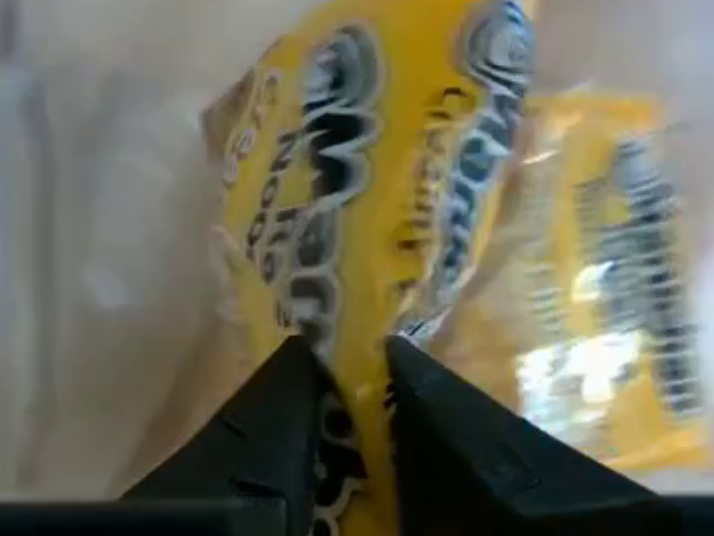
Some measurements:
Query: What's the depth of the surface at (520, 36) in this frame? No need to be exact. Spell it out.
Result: eleven centimetres
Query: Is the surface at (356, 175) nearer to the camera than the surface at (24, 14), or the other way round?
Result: the surface at (356, 175)
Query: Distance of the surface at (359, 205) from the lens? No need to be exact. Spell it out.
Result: ten centimetres
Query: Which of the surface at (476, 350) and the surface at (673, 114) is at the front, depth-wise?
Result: the surface at (476, 350)
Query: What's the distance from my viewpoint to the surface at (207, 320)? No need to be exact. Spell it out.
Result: twenty centimetres
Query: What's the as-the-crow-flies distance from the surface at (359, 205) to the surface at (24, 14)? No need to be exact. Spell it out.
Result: sixteen centimetres
